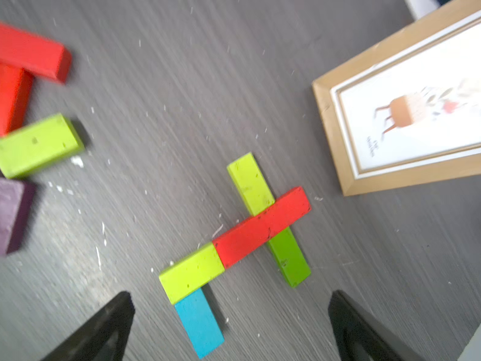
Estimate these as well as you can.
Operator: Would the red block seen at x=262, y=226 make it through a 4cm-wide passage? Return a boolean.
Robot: true
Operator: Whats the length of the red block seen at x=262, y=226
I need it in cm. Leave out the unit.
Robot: 11.7
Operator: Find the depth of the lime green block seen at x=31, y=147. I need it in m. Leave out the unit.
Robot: 0.174
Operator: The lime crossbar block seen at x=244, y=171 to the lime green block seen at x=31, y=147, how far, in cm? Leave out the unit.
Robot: 19.1
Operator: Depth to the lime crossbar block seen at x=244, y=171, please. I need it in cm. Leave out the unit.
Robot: 22.3
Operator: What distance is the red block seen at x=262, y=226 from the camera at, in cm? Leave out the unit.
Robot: 22.4
